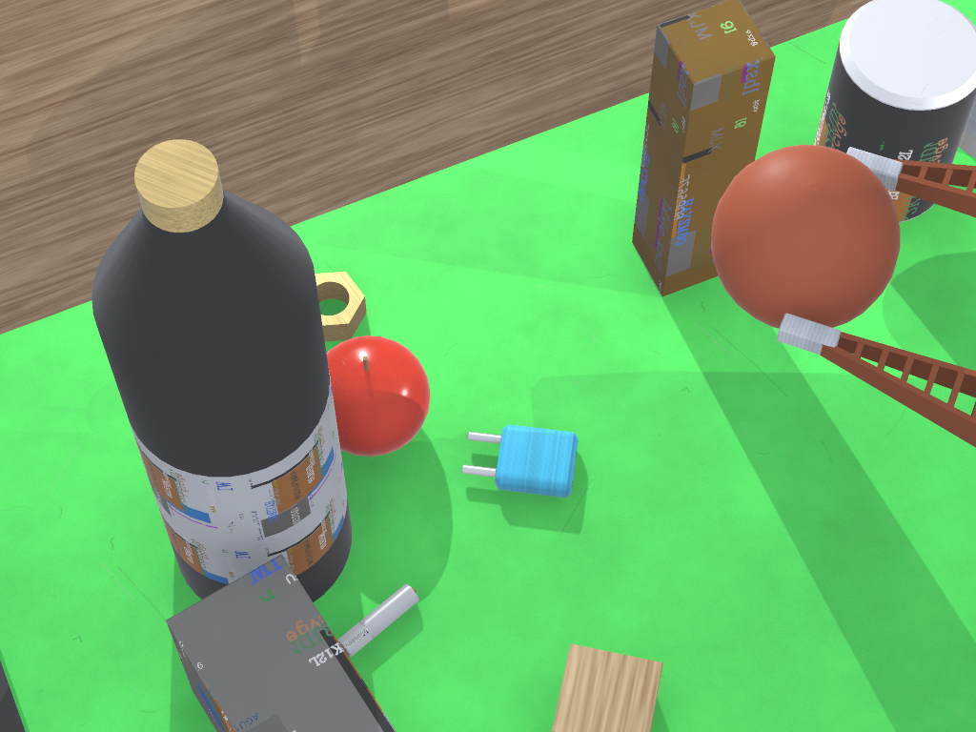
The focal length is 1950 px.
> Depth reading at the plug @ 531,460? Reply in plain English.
97.4 cm, roughly.
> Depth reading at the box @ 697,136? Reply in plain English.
91.7 cm, roughly.
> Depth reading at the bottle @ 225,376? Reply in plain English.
74.4 cm, roughly.
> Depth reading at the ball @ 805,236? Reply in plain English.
66.3 cm, roughly.
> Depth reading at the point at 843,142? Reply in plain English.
101.6 cm, roughly.
